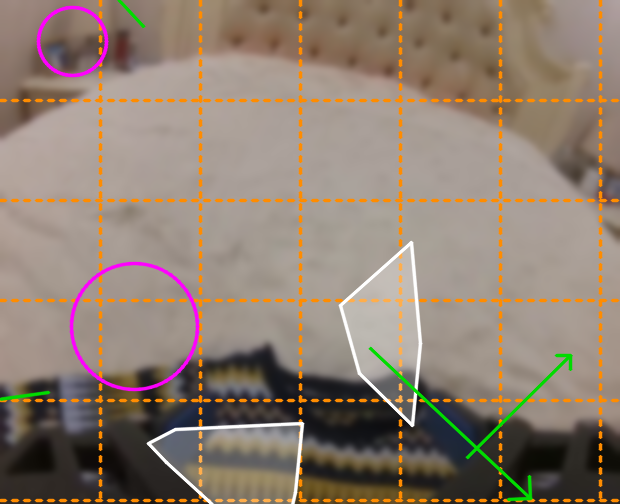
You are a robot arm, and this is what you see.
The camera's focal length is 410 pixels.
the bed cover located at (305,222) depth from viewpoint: 68.3 cm.
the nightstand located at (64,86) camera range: 138.3 cm.
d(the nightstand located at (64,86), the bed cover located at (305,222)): 141.6 cm.
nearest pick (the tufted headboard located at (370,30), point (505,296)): Point (505,296).
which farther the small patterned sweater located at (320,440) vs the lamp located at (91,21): The lamp.
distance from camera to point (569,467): 6.2 cm.
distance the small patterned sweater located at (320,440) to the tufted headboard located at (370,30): 143.0 cm.
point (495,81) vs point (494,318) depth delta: 77.9 cm.
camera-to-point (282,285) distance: 54.8 cm.
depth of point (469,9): 123.1 cm.
